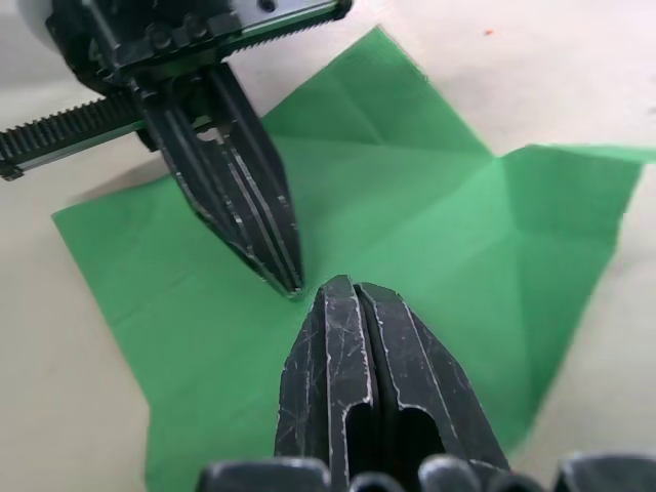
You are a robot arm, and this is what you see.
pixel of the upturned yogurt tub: upturned yogurt tub not found
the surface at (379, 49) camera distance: 18 cm
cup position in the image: cup not visible
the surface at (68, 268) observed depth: 14 cm
